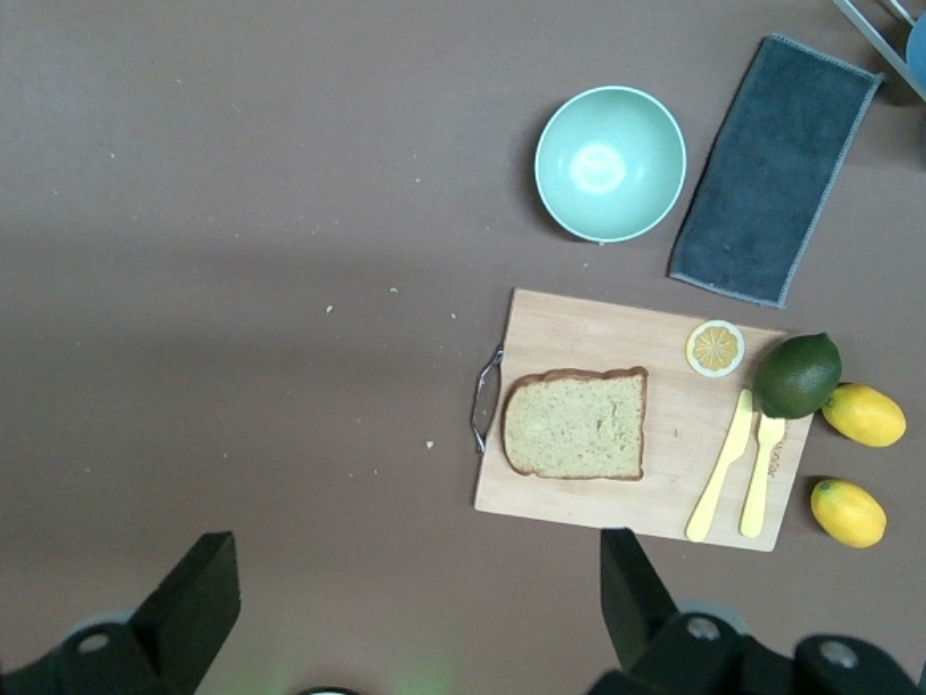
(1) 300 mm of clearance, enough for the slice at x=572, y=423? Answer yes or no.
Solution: Yes
